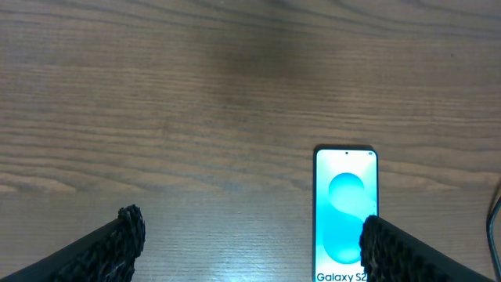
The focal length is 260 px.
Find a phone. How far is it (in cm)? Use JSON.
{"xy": [345, 163], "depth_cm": 29.1}
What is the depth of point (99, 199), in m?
0.278
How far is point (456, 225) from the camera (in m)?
0.304
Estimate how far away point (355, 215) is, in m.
0.287
